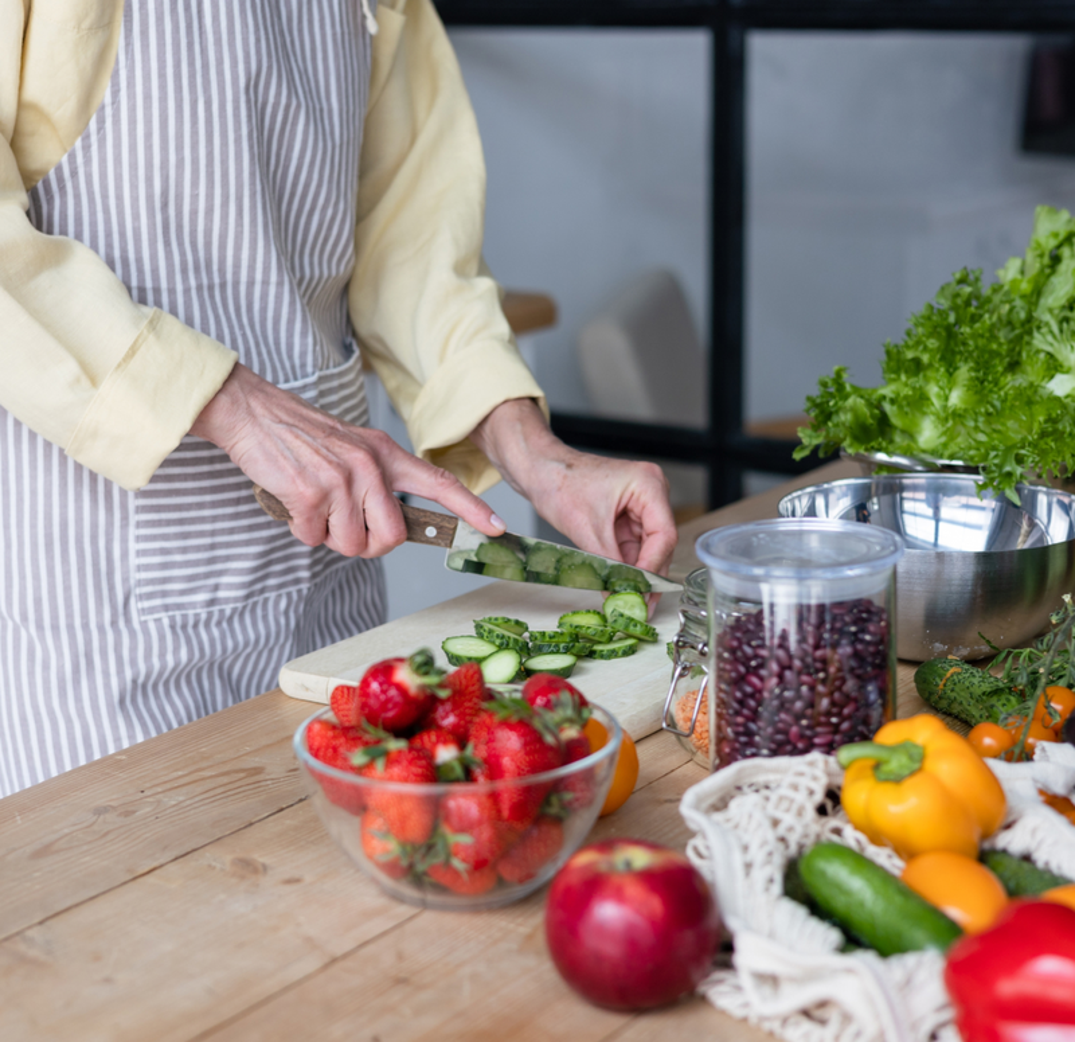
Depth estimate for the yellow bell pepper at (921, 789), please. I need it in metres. 0.982 m.
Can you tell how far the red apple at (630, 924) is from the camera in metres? 0.904 m.
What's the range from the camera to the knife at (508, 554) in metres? 1.424 m.
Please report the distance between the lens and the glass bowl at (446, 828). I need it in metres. 0.962 m.
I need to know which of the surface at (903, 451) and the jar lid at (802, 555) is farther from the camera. The surface at (903, 451).
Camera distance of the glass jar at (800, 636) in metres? 1.049 m.
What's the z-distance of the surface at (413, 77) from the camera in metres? 1.706 m.
